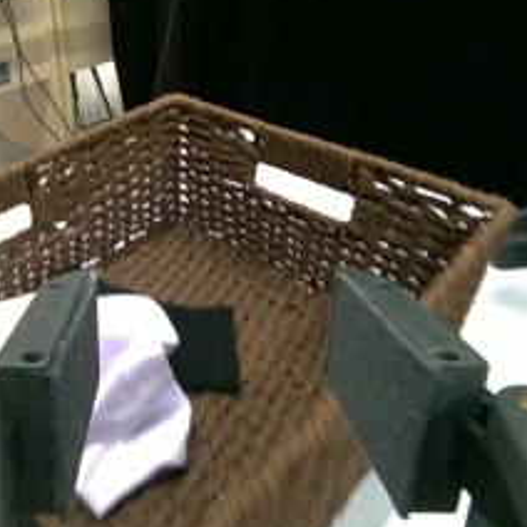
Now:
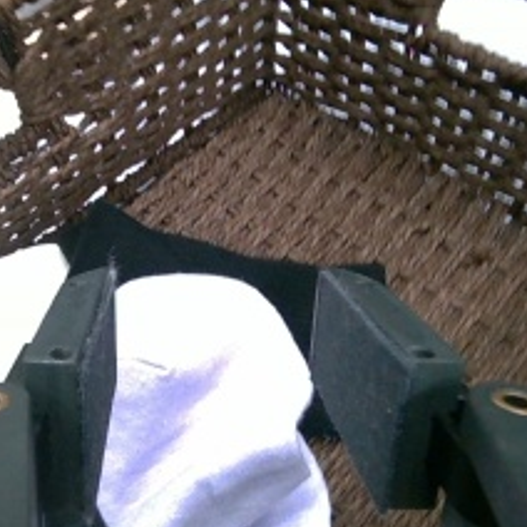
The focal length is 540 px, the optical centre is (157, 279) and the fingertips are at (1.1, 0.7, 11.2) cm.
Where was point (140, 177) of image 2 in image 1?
[96, 266]
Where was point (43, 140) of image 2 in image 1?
[42, 234]
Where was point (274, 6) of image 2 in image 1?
[177, 174]
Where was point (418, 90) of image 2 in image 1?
[254, 218]
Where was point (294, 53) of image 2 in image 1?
[190, 200]
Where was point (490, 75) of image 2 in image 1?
[283, 208]
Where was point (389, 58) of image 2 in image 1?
[237, 201]
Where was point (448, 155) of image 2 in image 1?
[276, 254]
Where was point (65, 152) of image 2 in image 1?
[54, 243]
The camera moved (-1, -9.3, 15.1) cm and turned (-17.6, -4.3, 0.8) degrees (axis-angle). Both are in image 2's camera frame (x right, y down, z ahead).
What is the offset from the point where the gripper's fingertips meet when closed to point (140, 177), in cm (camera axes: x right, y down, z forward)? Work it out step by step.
Match in image 1: (96, 266)
Lens distortion: small
Corrected for the turn = (96, 266) rotated by (17.6, 4.3, -0.8) degrees = (133, 94)
Parallax in y = 94 − 177 = -83 px
Pixels from centre = 94 − 279 = -185 px
Depth = (focal length × move down − pixels from centre × move ahead) / parallax = (540 × (-9.3) − (-185) × 15.1) / (-83) = (-5022 − (-2793.5)) / (-83) = -2228.5 / (-83) = 26.8 cm
Right of the camera = (x − centre x) × depth / focal length = (140 − 157) × 26.8 / 540 = -0.8 cm
Down from the camera = (y − centre y) × depth / focal length = (177 − 279) × 26.8 / 540 = -5.1 cm
From the fingertips = (right, down, depth) − fingertips = (-0.8, -5.1, 26.8) − (1.1, 0.7, 11.2) = (-1.9, -5.8, 15.6) cm
Is that point where the fingertips would close? no
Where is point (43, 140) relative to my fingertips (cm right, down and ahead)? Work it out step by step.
Match in image 1: (42, 234)
Lens distortion: small
Corrected for the turn = (42, 234) rotated by (17.6, 4.3, -0.8) degrees = (75, 60)
Parallax in y = 60 − 140 = -80 px
Pixels from centre = 60 − 279 = -219 px
Depth = (focal length × move down − pixels from centre × move ahead) / parallax = (540 × (-9.3) − (-219) × 15.1) / (-80) = (-5022 − (-3306.9)) / (-80) = -1715.1 / (-80) = 21.4 cm
Right of the camera = (x − centre x) × depth / focal length = (43 − 157) × 21.4 / 540 = -4.5 cm
Down from the camera = (y − centre y) × depth / focal length = (140 − 279) × 21.4 / 540 = -5.5 cm
From the fingertips = (right, down, depth) − fingertips = (-4.5, -5.5, 21.4) − (1.1, 0.7, 11.2) = (-5.6, -6.2, 10.2) cm
Is that point where the fingertips would close? no
